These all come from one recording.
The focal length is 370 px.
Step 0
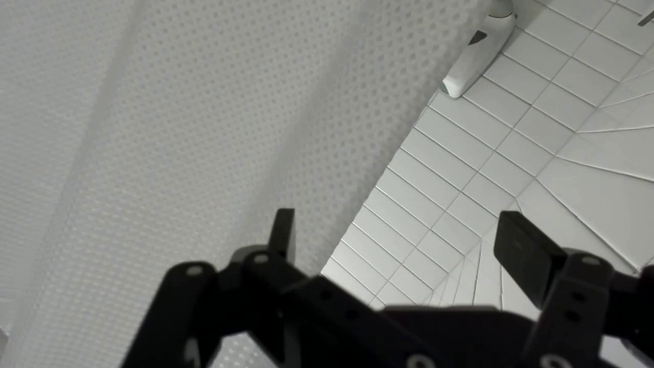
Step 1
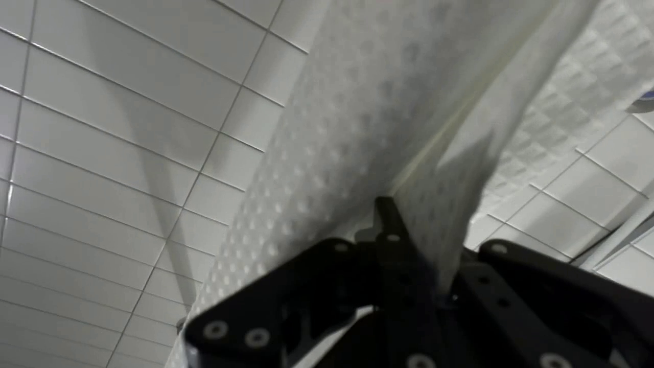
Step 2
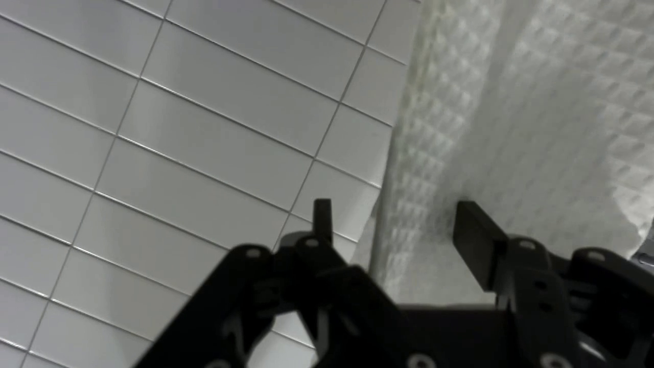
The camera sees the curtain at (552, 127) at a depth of 16.8 cm.
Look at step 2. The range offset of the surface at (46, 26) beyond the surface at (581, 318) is 30.1 cm.
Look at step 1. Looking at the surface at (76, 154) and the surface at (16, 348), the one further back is the surface at (16, 348).
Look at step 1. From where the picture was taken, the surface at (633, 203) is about 54.0 cm away.
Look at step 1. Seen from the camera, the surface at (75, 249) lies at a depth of 55.4 cm.
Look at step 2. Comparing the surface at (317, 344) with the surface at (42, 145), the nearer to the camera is the surface at (317, 344).
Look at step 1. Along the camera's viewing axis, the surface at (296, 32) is 39.3 cm out.
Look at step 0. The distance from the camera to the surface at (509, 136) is 101.5 cm.
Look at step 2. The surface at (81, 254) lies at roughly 43.3 cm from the camera.
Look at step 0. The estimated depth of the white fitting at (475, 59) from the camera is 99.4 cm.
